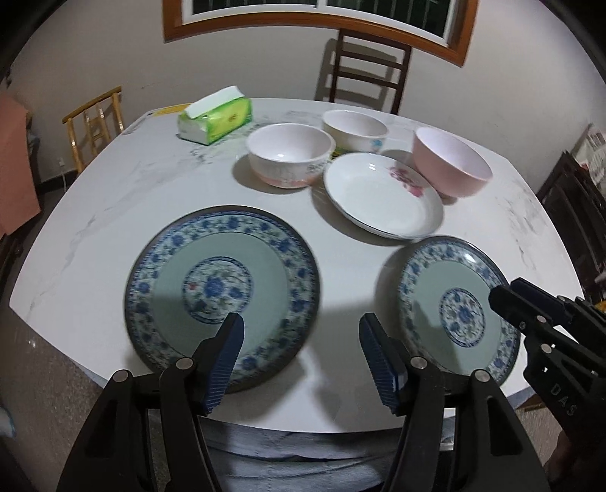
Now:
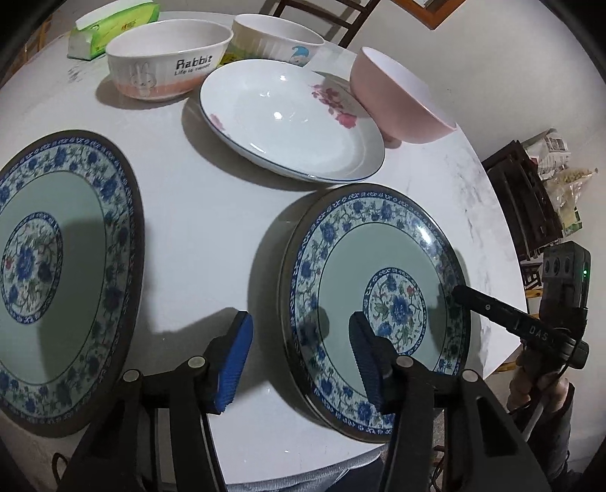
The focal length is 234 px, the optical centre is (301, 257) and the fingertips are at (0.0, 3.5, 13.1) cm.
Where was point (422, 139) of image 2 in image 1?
[470, 193]
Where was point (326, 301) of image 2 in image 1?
[417, 307]
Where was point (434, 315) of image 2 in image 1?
[491, 319]
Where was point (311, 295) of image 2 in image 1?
[409, 303]
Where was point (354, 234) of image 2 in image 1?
[430, 268]
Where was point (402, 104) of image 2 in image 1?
[451, 173]
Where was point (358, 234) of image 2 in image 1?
[432, 268]
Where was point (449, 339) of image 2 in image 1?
[504, 336]
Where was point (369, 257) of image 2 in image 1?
[440, 281]
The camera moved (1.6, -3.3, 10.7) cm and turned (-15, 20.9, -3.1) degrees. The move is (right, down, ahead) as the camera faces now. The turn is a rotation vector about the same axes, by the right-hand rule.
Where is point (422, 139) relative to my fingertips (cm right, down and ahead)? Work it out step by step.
Match in image 1: (470, 193)
Lens distortion: too large to triangulate
Depth by eye ≈ 21.7 cm
Right of the camera ≈ 13.8 cm
Down from the camera ≈ -13.5 cm
Offset = (right, down, depth) − fingertips = (13.8, -13.5, 21.7) − (0.0, 3.5, 13.1) = (13.8, -17.0, 8.6) cm
Between the fingers? no
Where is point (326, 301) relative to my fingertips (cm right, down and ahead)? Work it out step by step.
Match in image 1: (417, 307)
Lens distortion: too large to triangulate
Depth by eye ≈ 14.2 cm
Right of the camera = (x − centre x) × depth ÷ focal length = (326 − 301) × 14.2 ÷ 234 = 1.5 cm
Down from the camera = (y − centre y) × depth ÷ focal length = (301 − 257) × 14.2 ÷ 234 = 2.7 cm
Offset = (right, down, depth) − fingertips = (1.5, 2.7, 14.2) − (0.0, 3.5, 13.1) = (1.5, -0.8, 1.1) cm
Between the fingers? maybe
